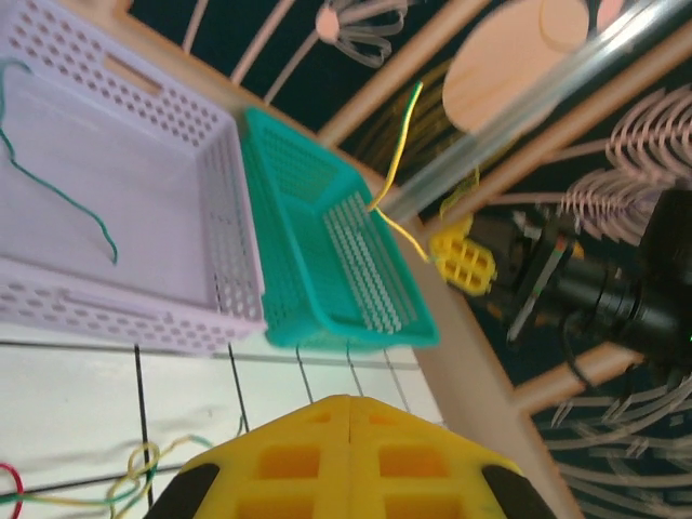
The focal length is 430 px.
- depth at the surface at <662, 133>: 63.6 centimetres.
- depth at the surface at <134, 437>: 32.3 centimetres.
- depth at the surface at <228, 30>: 50.7 centimetres.
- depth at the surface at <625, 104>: 67.6 centimetres.
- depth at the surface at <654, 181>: 62.9 centimetres.
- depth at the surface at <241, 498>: 5.8 centimetres.
